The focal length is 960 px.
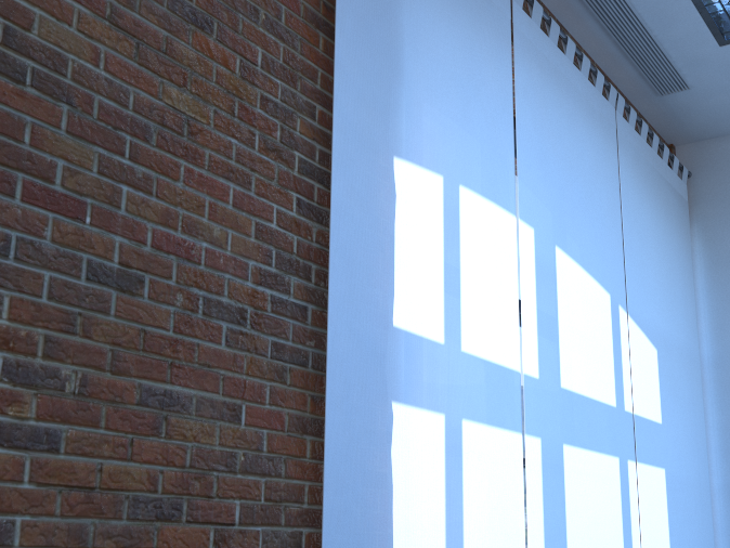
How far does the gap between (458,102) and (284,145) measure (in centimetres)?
109

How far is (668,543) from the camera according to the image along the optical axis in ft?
16.8

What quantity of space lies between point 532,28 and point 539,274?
3.98ft

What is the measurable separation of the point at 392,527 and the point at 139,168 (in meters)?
1.35

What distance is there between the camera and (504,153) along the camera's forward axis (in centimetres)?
406

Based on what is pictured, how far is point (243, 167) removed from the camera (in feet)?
8.97

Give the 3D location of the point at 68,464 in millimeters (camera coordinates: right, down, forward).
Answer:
(-642, 413, 2090)

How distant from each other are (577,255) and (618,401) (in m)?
0.80

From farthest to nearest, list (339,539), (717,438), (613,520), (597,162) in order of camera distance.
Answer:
(717,438) → (597,162) → (613,520) → (339,539)

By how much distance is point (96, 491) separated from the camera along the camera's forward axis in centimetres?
214

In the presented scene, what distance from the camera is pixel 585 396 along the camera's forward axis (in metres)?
4.43

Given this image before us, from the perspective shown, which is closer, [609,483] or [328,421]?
[328,421]

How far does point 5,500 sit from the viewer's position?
1.95 metres

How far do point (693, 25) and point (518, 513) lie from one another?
298 cm

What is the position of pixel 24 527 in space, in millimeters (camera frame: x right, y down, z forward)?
(-698, 521, 1976)

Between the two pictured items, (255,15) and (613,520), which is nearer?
(255,15)

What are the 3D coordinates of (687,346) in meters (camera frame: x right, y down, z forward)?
(2.02, 0.45, 5.96)

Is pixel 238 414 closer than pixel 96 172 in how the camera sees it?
No

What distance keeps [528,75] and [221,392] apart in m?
2.52

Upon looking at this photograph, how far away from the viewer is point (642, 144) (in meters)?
5.78

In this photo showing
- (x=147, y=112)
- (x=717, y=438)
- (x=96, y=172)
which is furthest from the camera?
(x=717, y=438)

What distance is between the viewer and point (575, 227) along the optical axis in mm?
4637

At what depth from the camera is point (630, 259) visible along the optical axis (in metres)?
5.28
